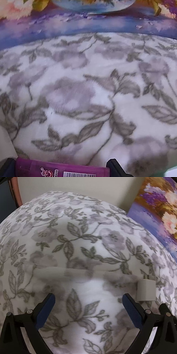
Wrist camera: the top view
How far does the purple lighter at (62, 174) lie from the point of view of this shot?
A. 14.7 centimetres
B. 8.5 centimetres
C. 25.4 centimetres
B
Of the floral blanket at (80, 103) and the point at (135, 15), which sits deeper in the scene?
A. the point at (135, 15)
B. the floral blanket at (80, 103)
A
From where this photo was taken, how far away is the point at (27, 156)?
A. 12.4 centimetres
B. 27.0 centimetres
A
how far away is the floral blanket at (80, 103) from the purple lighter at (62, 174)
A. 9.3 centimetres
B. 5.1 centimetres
A
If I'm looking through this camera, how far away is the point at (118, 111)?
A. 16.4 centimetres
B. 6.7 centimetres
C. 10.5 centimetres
A
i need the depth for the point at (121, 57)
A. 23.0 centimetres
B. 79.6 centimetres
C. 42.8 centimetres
A
